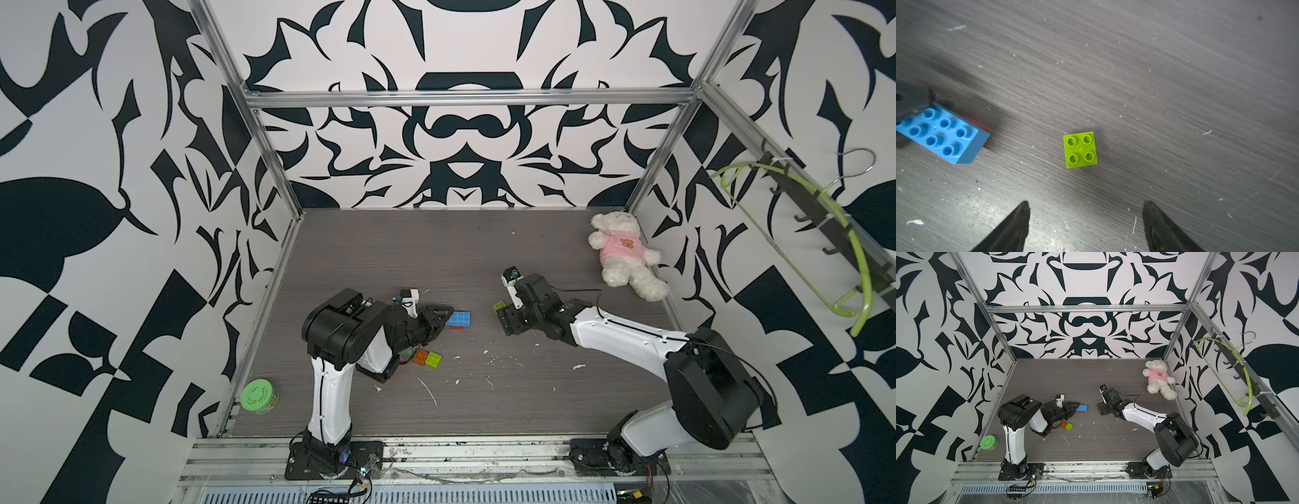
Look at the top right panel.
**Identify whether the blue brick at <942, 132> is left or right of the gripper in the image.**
Left

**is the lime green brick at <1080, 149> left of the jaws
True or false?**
True

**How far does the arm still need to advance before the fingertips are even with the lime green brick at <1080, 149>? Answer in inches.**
2.0 in

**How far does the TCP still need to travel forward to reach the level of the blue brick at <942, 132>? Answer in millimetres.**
46 mm

